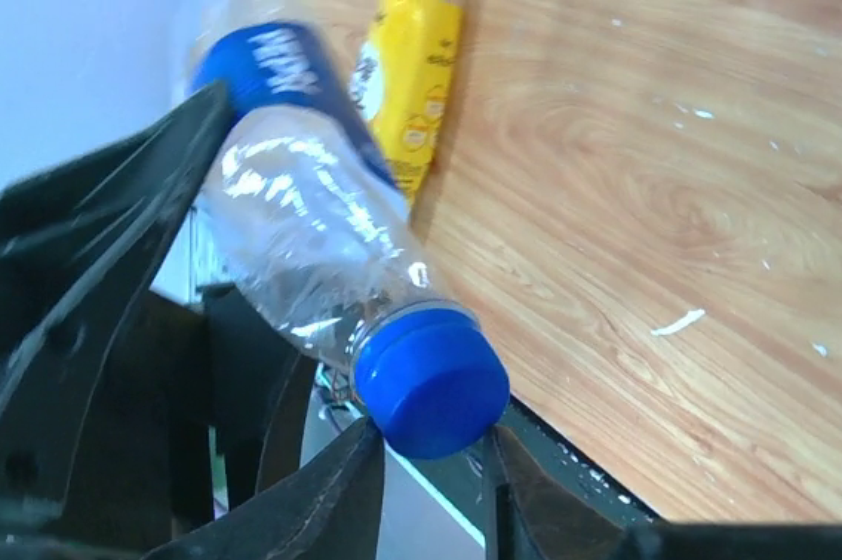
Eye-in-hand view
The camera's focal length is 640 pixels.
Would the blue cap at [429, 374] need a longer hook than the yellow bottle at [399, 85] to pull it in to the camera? no
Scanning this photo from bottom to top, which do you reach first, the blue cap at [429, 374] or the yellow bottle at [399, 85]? the blue cap
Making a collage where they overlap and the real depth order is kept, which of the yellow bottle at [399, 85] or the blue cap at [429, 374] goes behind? the yellow bottle
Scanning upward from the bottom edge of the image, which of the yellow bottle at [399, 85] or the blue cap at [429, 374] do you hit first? the blue cap
